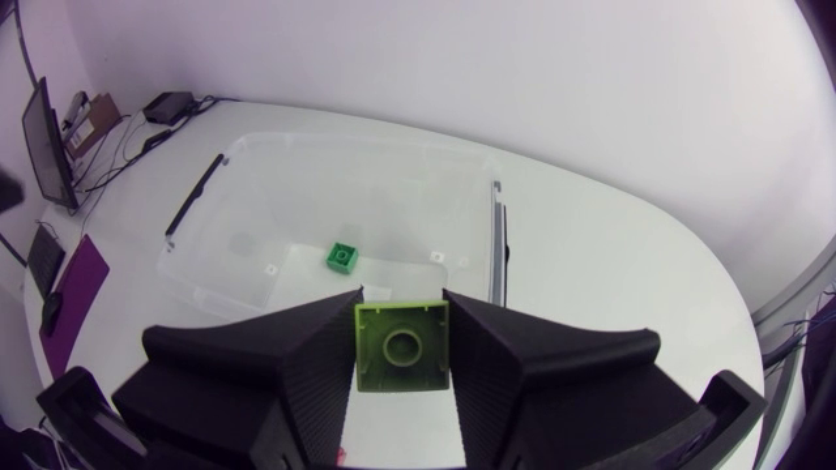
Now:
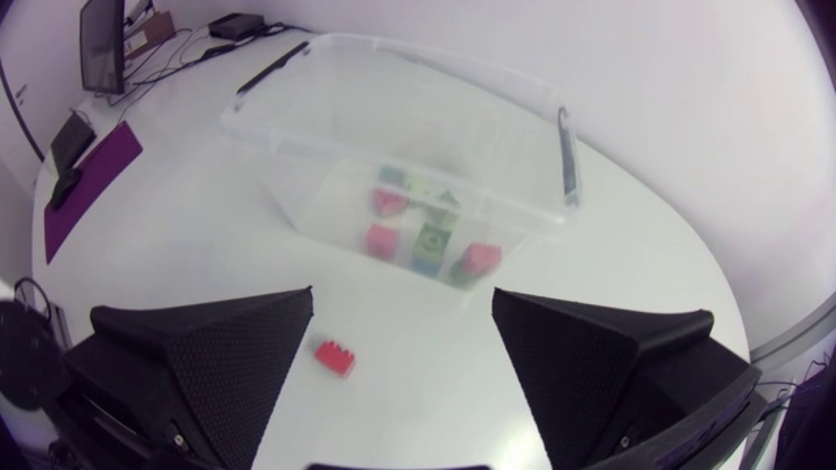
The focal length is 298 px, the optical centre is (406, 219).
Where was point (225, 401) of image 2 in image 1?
on the gripper
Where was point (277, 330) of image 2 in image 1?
on the gripper
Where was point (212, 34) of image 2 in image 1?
[148, 120]
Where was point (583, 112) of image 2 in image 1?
[529, 130]
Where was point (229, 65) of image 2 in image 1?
[169, 155]
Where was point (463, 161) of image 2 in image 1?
[405, 239]
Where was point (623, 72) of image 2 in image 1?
[565, 79]
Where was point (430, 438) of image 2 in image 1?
out of view
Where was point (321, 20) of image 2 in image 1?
[249, 87]
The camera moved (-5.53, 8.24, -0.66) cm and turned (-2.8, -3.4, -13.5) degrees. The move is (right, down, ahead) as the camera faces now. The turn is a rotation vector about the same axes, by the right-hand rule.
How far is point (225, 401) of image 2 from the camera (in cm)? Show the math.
Same point in image 1: it moves with the camera, so can't triangulate
Depth ≈ 4.8 cm
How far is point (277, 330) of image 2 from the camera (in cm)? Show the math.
Same point in image 1: it moves with the camera, so can't triangulate
Depth ≈ 7.4 cm
